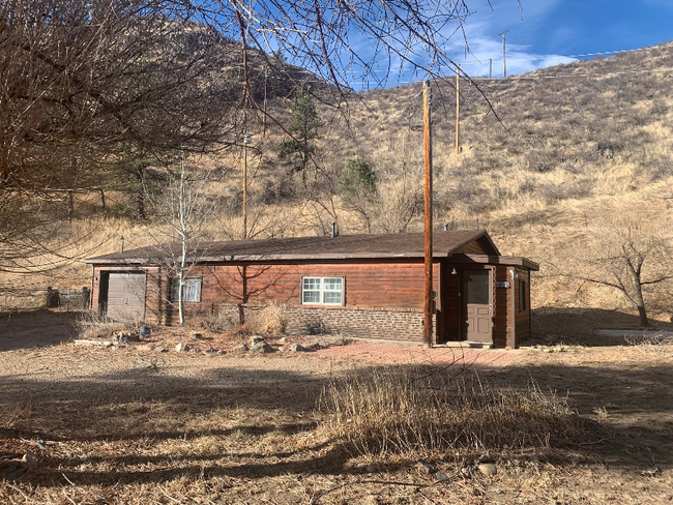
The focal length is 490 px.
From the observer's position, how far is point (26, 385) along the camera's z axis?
8.02 m

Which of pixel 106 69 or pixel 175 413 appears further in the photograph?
pixel 175 413

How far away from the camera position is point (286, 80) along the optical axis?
3.62 metres

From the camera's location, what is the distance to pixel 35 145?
353 cm

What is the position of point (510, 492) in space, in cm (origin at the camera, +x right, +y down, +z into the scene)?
(137, 188, 388)

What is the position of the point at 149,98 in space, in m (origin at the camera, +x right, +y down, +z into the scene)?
(-1.53, -1.26, 4.04)

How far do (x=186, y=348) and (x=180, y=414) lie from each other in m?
6.38

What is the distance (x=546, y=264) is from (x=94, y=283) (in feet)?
71.0

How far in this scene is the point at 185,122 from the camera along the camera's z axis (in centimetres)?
434

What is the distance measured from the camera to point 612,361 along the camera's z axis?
10484 millimetres

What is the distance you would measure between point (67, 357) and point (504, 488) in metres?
10.3

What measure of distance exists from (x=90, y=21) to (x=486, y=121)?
1784 inches

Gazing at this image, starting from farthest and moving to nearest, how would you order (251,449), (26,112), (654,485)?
(251,449) → (654,485) → (26,112)

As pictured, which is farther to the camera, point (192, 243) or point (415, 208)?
point (415, 208)

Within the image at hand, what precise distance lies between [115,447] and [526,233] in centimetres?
2755

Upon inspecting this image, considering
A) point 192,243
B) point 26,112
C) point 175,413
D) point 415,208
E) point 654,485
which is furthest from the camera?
point 415,208

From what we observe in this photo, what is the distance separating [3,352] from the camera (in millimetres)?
12195

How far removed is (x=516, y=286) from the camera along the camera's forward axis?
1471cm

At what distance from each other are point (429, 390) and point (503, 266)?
940cm

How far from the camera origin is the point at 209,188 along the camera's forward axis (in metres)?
23.4

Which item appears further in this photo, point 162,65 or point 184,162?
point 184,162

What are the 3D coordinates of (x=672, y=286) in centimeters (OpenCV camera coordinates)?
(1530, 153, 2250)

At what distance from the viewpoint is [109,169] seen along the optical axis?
415cm
